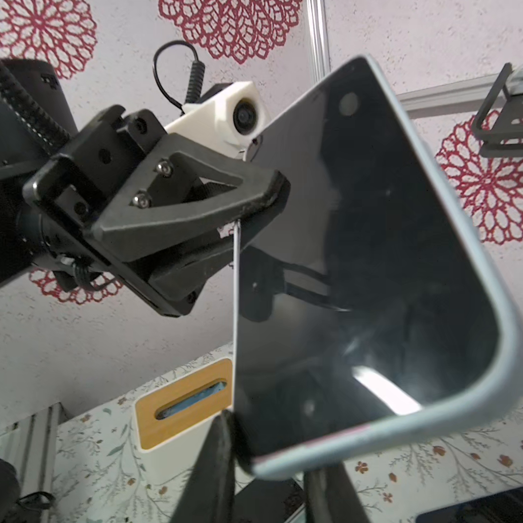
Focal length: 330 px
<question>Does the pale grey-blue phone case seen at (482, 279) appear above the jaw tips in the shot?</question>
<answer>Yes.</answer>
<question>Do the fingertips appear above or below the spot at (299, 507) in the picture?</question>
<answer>The fingertips appear above the spot at (299, 507) in the picture.</answer>
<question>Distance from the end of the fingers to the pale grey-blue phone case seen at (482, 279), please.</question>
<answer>About 6.8 centimeters straight-line.</answer>
